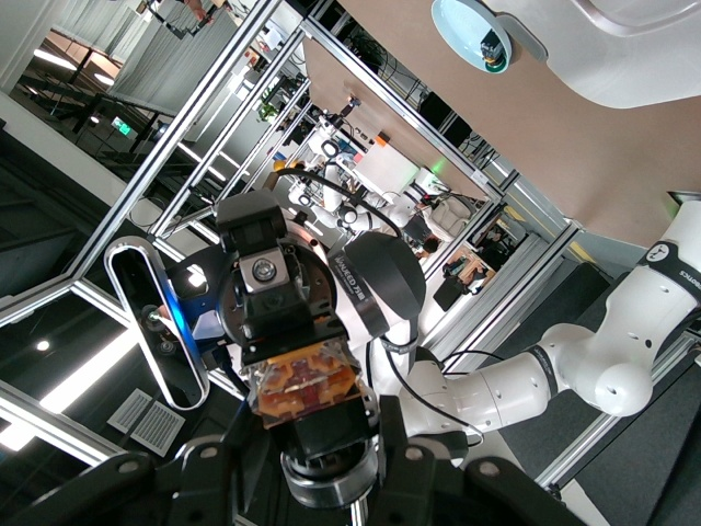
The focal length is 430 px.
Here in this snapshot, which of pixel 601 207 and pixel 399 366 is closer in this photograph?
pixel 399 366

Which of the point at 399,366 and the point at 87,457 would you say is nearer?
the point at 399,366

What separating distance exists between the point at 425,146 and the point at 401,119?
0.212m

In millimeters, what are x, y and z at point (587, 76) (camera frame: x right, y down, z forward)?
(221, -178, 396)

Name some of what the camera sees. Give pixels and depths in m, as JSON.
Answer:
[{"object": "orange block", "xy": [306, 389], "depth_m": 0.155}]

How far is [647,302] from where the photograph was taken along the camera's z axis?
0.723 meters

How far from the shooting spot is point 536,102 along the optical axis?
0.869 m

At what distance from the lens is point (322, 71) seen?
243.0 cm

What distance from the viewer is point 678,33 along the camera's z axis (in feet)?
0.948

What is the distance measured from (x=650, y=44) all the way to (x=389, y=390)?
1.642ft

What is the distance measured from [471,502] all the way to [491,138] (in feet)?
4.286

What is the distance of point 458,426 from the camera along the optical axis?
2.223 ft

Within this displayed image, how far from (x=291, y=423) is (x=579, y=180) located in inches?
43.82

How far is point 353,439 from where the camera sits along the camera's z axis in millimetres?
152

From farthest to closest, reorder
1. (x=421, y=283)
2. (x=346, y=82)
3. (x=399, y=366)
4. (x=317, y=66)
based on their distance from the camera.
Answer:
(x=317, y=66)
(x=346, y=82)
(x=399, y=366)
(x=421, y=283)

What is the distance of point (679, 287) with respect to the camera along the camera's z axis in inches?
27.93

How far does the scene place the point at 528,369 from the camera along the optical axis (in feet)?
2.545

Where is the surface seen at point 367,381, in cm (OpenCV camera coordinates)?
(2.1, 17.6, 63.8)
